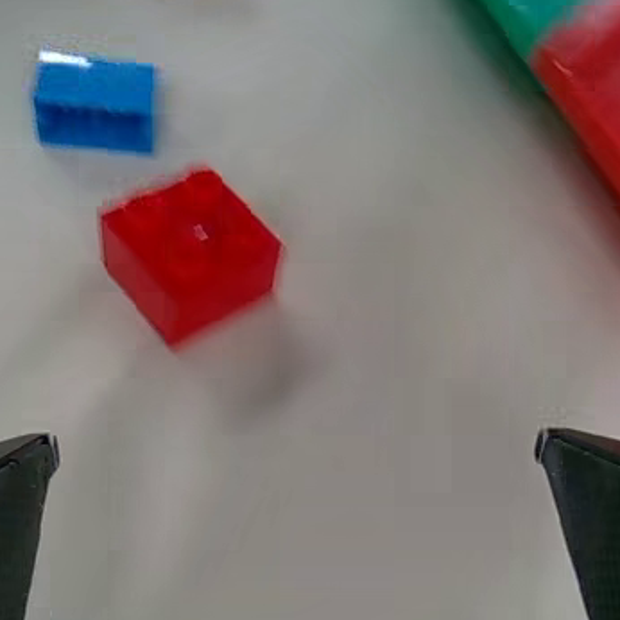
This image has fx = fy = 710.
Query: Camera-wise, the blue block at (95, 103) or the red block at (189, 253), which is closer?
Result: I'd say the red block.
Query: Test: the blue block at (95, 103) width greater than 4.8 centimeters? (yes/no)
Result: No
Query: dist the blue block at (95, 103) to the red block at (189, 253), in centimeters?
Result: 6.1 centimeters or so.
